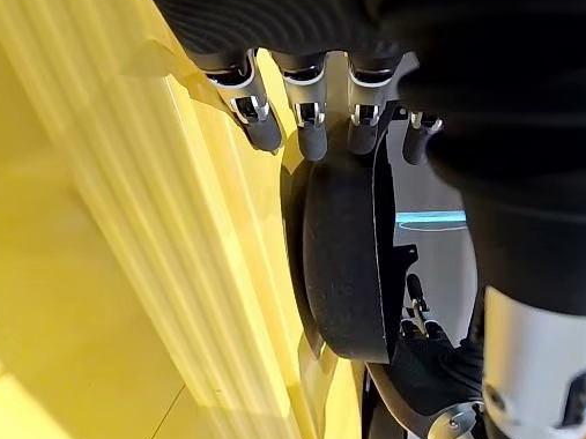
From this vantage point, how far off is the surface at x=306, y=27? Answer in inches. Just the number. 3.0
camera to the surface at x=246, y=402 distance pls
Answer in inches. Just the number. 7.9
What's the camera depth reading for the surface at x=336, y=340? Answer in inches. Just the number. 9.1
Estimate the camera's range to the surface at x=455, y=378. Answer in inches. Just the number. 9.4
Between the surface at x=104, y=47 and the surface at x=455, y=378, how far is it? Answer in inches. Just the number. 10.4
